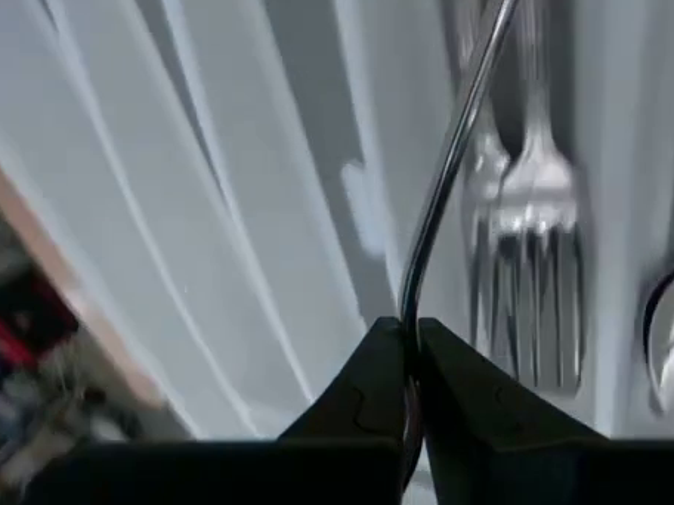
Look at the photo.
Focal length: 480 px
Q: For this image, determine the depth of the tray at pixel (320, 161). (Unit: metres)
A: 0.185m
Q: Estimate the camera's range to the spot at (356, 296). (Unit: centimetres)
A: 21.9cm
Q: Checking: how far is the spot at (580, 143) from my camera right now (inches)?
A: 5.4in
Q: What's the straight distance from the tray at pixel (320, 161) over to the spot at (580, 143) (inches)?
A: 3.6in
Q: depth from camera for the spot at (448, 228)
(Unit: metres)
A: 0.171m
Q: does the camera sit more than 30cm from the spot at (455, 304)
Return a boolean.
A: False
